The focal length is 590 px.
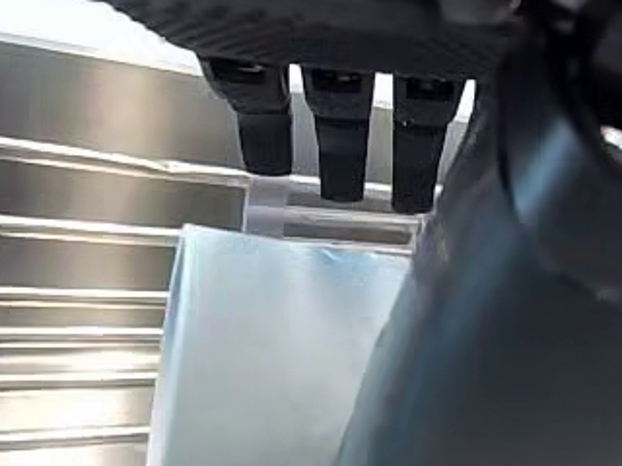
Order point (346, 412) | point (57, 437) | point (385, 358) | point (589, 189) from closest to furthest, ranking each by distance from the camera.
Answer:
point (589, 189), point (385, 358), point (346, 412), point (57, 437)

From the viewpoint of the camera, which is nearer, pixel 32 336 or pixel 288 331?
pixel 288 331

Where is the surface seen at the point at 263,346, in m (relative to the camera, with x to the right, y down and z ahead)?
(-0.010, 0.026, 0.140)

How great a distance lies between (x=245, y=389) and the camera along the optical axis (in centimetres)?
13.5

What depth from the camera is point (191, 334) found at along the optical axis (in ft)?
0.454

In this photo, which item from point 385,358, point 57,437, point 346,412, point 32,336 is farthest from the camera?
point 32,336

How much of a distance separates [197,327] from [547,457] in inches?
3.64

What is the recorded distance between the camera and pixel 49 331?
24.4cm

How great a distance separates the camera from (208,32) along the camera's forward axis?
0.246 feet

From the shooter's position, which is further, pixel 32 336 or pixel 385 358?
pixel 32 336

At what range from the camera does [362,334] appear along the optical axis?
0.146m

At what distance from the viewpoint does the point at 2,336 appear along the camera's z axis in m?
0.235

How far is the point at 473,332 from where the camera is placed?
0.193 ft

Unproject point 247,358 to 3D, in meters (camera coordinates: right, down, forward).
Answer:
(-0.013, 0.028, 0.138)

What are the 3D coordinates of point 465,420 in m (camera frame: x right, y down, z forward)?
(0.017, 0.021, 0.063)

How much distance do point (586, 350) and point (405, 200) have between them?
0.113 metres

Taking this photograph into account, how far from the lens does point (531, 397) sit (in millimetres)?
59

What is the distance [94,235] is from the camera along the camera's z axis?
285 mm

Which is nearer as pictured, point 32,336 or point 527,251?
point 527,251

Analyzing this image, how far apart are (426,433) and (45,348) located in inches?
8.79
